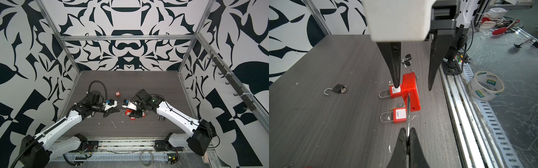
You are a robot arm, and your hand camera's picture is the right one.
[INFO] the red padlock seen at (411,90) depth: 11.8 centimeters
[INFO] the labelled lock seen at (399,115) camera distance: 28.1 centimeters
[INFO] direct distance pixel (484,130)–the red padlock seen at (411,90): 29.0 centimeters
